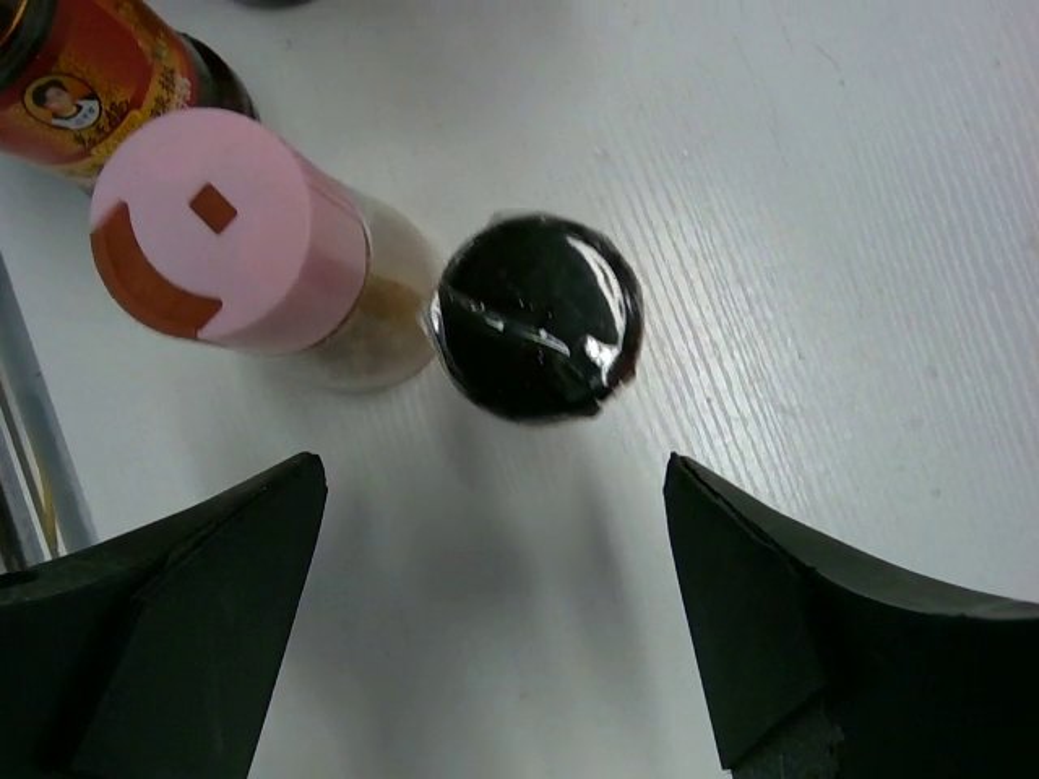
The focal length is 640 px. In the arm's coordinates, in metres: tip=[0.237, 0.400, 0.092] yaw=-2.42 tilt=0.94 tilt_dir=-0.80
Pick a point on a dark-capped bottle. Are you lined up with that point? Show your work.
Dark-capped bottle: pixel (541, 320)
Going straight down, the gripper lands at: (517, 456)
Offset right in the image ~ 0.012 m
Offset up in the image ~ 0.031 m
Image right, in the arm's axes = (cos(yaw), sin(yaw)) = (cos(-2.42), sin(-2.42)) = (-0.751, -0.661)
Image up, in the arm's axes = (-sin(yaw), cos(yaw)) = (0.661, -0.751)
Move = offset right * image right + offset up * image up = 0.012 * (-0.751, -0.661) + 0.031 * (0.661, -0.751) = (0.011, -0.031) m
Goal = tip + move = (0.237, 0.400) + (0.011, -0.031) = (0.248, 0.369) m
Distance to move = sqrt(0.011**2 + (-0.031)**2) = 0.033 m
Lined up (within 0.02 m)? 0.033 >= 0.02, so no
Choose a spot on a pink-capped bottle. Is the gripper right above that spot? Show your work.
Pink-capped bottle: pixel (211, 228)
Going straight down, the gripper lands at: (517, 456)
Offset right in the image ~ -0.052 m
Offset up in the image ~ 0.048 m
Image right, in the arm's axes = (cos(yaw), sin(yaw)) = (cos(-2.42), sin(-2.42)) = (-0.751, -0.661)
Image up, in the arm's axes = (-sin(yaw), cos(yaw)) = (0.661, -0.751)
Move = offset right * image right + offset up * image up = -0.052 * (-0.751, -0.661) + 0.048 * (0.661, -0.751) = (0.071, -0.002) m
Goal = tip + move = (0.237, 0.400) + (0.071, -0.002) = (0.308, 0.398) m
Distance to move = sqrt(0.071**2 + (-0.002)**2) = 0.071 m
Lined up (within 0.02 m)? 0.071 >= 0.02, so no
